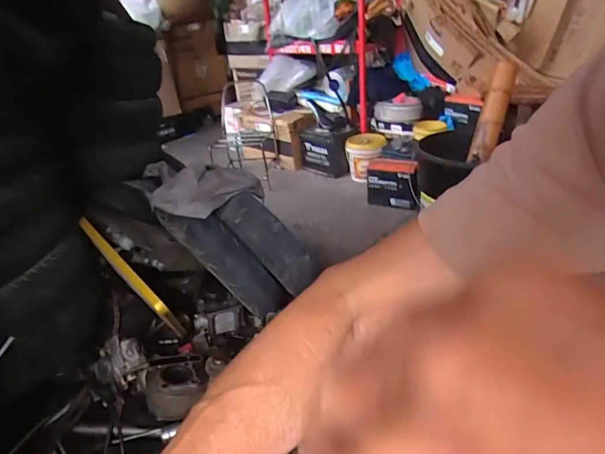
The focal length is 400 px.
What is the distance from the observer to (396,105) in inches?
66.01

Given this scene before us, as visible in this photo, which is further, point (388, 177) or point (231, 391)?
point (388, 177)

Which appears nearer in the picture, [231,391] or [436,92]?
[231,391]

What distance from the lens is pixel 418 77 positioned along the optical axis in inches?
67.62

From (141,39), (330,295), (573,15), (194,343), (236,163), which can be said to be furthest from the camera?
(236,163)

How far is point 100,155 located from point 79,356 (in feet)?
1.44

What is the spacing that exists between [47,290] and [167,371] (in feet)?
0.84

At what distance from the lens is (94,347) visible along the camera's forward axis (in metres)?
0.81

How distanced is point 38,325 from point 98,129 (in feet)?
1.44

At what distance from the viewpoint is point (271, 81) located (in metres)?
1.98

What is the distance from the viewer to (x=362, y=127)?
177.5 cm

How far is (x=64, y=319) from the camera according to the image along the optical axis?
72.4 cm

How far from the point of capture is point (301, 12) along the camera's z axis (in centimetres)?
183.4

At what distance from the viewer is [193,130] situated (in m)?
2.77

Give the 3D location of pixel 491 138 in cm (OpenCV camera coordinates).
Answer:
(52.4, -24.5, 111.6)

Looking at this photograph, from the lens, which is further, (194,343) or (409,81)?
(409,81)

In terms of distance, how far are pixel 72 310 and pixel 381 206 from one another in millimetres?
1100

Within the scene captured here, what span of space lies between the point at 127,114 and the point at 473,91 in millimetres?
1252

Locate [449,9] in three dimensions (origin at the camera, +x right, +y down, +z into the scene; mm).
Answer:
(536, -793, 1470)

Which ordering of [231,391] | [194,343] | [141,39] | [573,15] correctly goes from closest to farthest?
[231,391] → [194,343] → [141,39] → [573,15]

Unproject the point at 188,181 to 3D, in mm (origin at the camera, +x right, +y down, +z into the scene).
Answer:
(-254, -101, 898)

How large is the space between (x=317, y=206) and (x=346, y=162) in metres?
0.29

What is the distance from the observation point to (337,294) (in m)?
0.26
